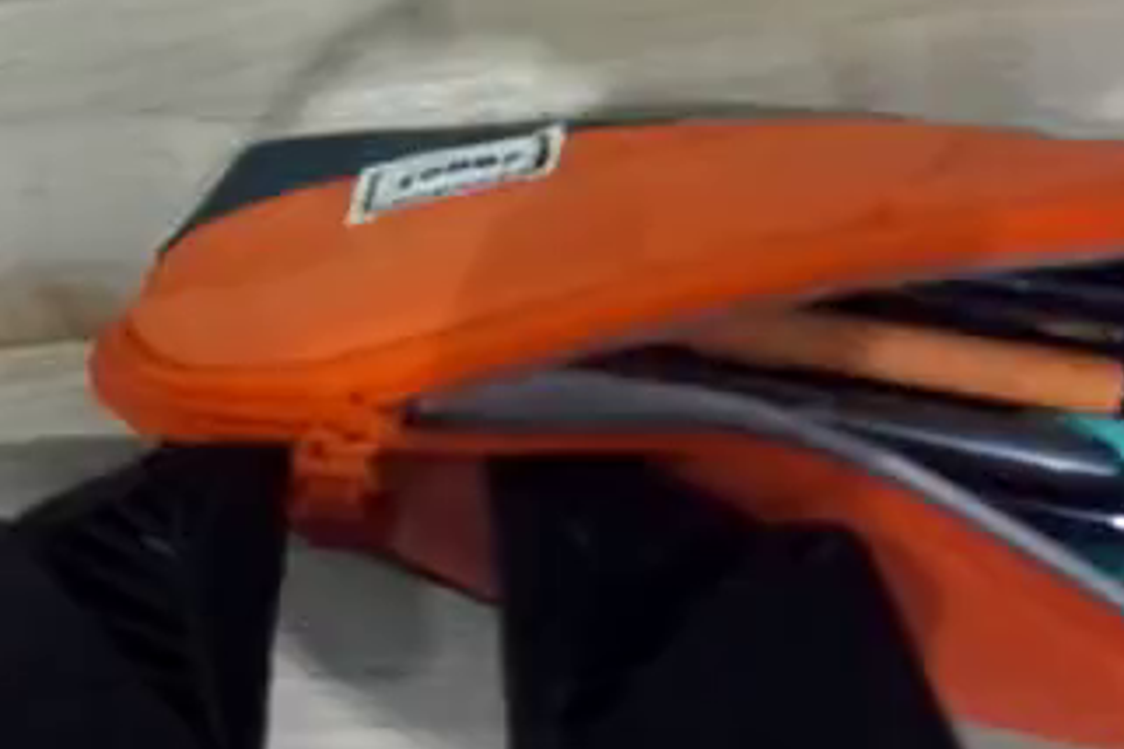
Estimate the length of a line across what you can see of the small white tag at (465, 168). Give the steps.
True span ~ 3.5 cm
Edges: (353, 197), (560, 144)
Span in pixels = sqrt((560 - 353)**2 + (197 - 144)**2) = 214 px
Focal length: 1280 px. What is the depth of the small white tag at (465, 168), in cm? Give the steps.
Depth = focal length * true span / span in pixels = 1280 * 3.5 / 214 = 20.9 cm
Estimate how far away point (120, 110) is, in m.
0.270
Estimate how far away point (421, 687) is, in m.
0.278
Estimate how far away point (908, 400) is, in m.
0.219
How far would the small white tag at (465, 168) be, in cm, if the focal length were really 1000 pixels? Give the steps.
Depth = focal length * true span / span in pixels = 1000 * 3.5 / 214 = 16.4 cm
